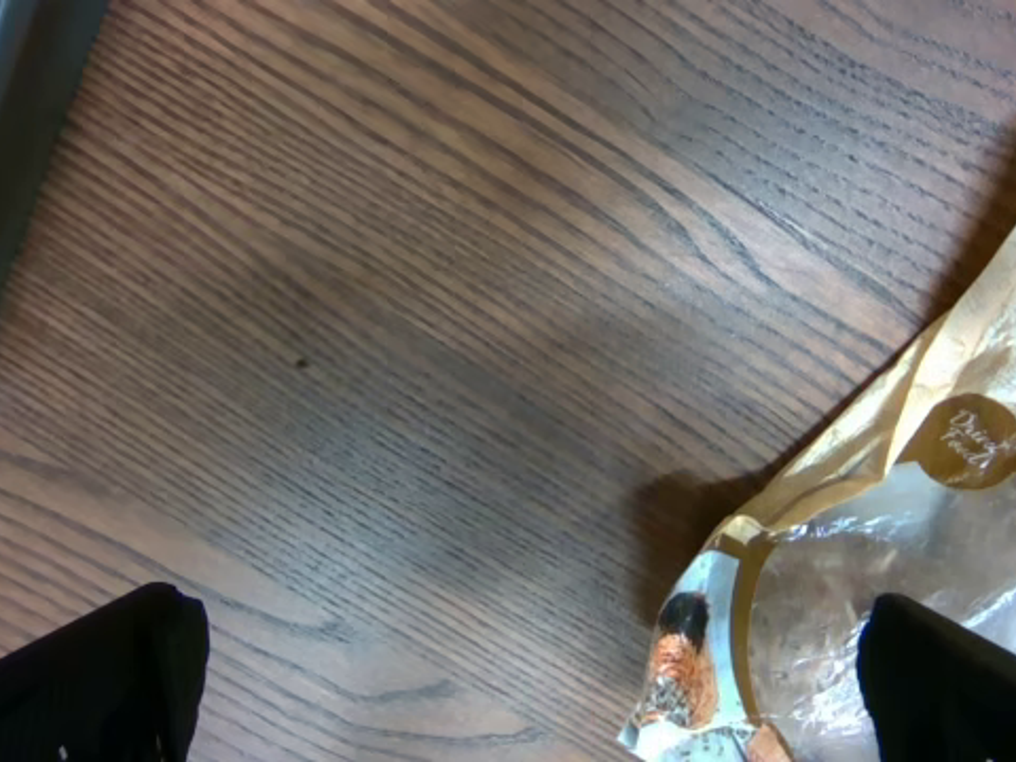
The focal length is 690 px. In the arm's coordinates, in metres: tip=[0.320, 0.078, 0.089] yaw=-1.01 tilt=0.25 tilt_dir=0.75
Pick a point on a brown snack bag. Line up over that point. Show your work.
Brown snack bag: at (991, 496)
Where the gripper would land: (540, 429)
Error right in the picture ~ 0.106 m
Error up in the picture ~ -0.005 m
Picture right, in the arm's axes = (cos(yaw), sin(yaw)) = (cos(-1.01), sin(-1.01)) = (0.532, -0.847)
Picture up, in the arm's axes = (-sin(yaw), cos(yaw)) = (0.847, 0.532)
Move = error right * picture right + error up * picture up = 0.106 * (0.532, -0.847) + (-0.005) * (0.847, 0.532) = (0.052, -0.092) m
Goal = tip + move = (0.320, 0.078) + (0.052, -0.092) = (0.372, -0.014) m
Distance to move = sqrt(0.052**2 + (-0.092)**2) = 0.106 m
Lined up to begin with (within 0.02 m)? 0.106 >= 0.02, so no
